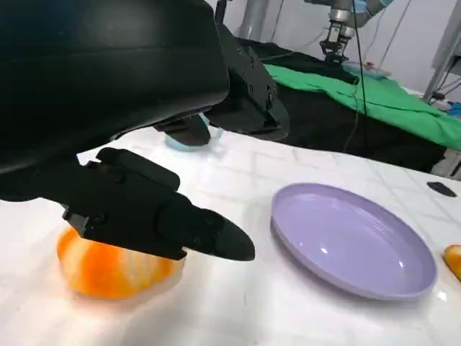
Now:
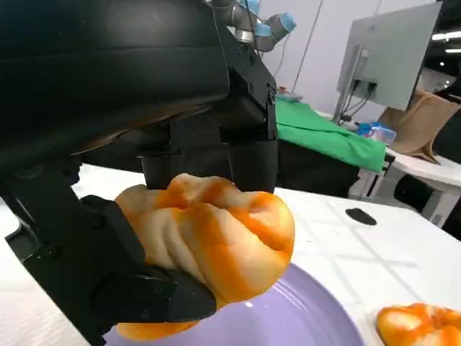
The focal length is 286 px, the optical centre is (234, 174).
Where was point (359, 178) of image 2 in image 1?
[444, 158]
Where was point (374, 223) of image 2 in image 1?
[454, 195]
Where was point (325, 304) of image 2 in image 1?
[405, 235]
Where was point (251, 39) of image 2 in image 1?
[346, 17]
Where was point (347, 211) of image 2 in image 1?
[428, 183]
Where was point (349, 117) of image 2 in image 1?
[443, 95]
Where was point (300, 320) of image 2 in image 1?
[386, 242]
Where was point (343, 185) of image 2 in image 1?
[428, 163]
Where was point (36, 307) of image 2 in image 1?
[230, 208]
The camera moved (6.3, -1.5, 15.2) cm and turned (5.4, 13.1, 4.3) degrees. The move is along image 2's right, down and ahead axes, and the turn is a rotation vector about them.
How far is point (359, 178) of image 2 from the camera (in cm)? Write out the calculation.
Same point in image 1: (444, 158)
Lens distortion: small
With the camera's turn undone = (444, 158) rotated by (-5.4, -13.1, -4.3) degrees = (356, 174)
Shift in y = 174 - 178 = -4 px, too small to triangulate
Depth by eye: about 79.5 cm
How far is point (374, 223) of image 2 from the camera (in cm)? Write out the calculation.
Same point in image 1: (454, 195)
Lens distortion: too large to triangulate
Depth by eye: about 53.1 cm
